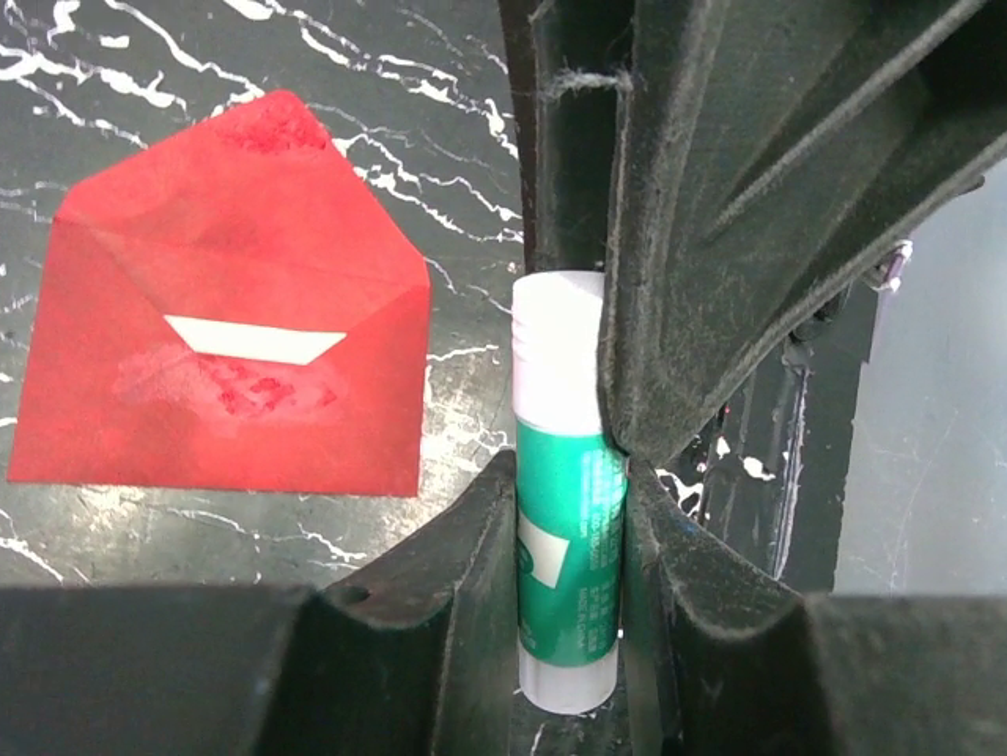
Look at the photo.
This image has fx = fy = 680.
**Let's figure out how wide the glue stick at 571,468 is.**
1.8 cm

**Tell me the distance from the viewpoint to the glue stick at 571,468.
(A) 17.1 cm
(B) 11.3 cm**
(B) 11.3 cm

